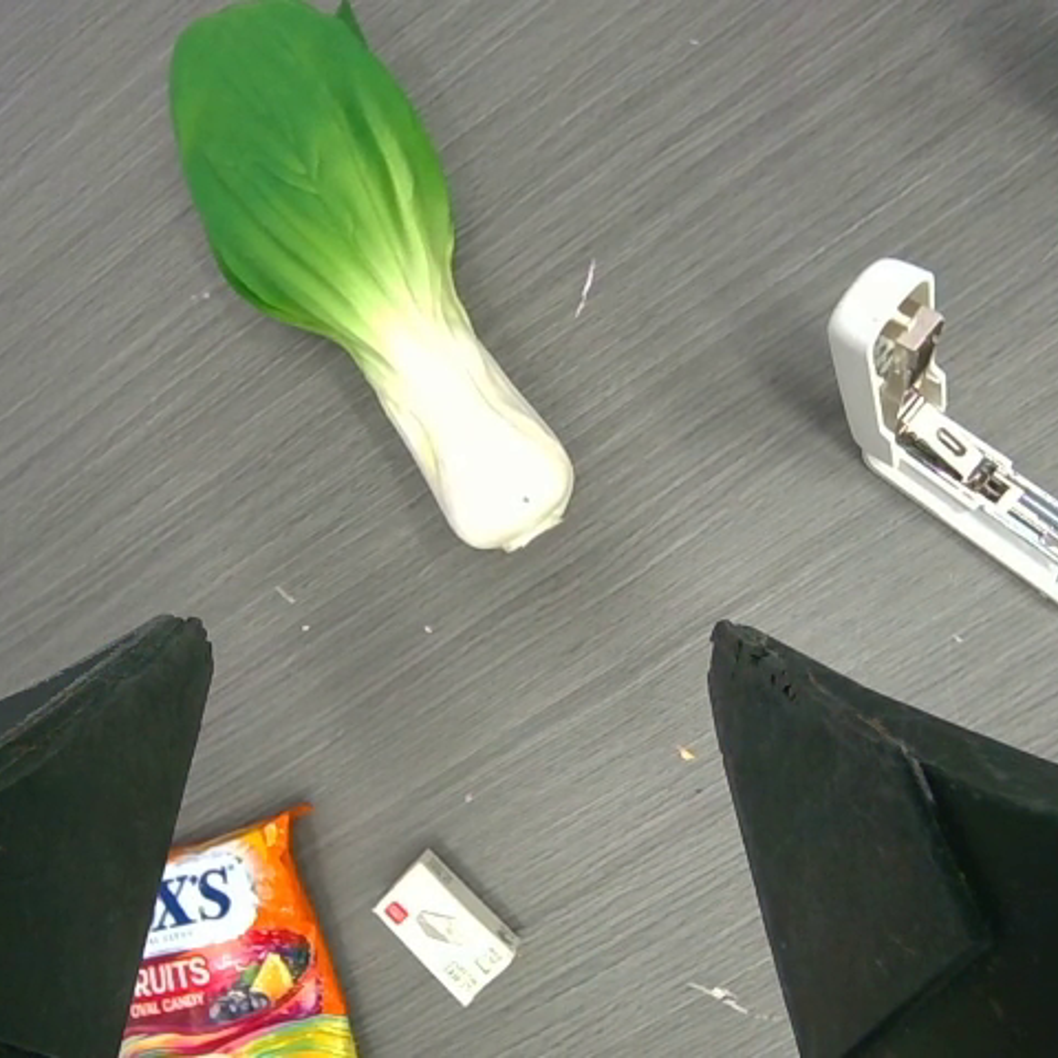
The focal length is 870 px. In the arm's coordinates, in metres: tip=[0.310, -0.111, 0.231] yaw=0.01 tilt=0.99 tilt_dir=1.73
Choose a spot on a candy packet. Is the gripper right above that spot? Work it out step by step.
Candy packet: at (221, 981)
Where the gripper would land: (574, 626)
Error right in the image ≈ -0.143 m
Error up in the image ≈ -0.145 m
Image right, in the arm's axes = (cos(yaw), sin(yaw)) = (cos(0.01), sin(0.01)) = (1.000, 0.010)
Image up, in the arm's axes = (-sin(yaw), cos(yaw)) = (-0.010, 1.000)
Move = error right * image right + error up * image up = -0.143 * (1.000, 0.010) + (-0.145) * (-0.010, 1.000) = (-0.142, -0.146) m
Goal = tip + move = (0.310, -0.111) + (-0.142, -0.146) = (0.168, -0.257) m
Length of the move = sqrt((-0.142)^2 + (-0.146)^2) = 0.204 m
Lined up (within 0.02 m)? 0.204 >= 0.02, so no
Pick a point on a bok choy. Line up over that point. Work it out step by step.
Bok choy: at (364, 287)
Where the gripper would land: (574, 626)
Error right in the image ≈ -0.070 m
Error up in the image ≈ 0.126 m
Image right, in the arm's axes = (cos(yaw), sin(yaw)) = (cos(0.01), sin(0.01)) = (1.000, 0.010)
Image up, in the arm's axes = (-sin(yaw), cos(yaw)) = (-0.010, 1.000)
Move = error right * image right + error up * image up = -0.070 * (1.000, 0.010) + 0.126 * (-0.010, 1.000) = (-0.071, 0.125) m
Goal = tip + move = (0.310, -0.111) + (-0.071, 0.125) = (0.239, 0.014) m
Length of the move = sqrt((-0.071)^2 + 0.125^2) = 0.144 m
Lined up before the move (within 0.02 m)? 0.144 >= 0.02, so no
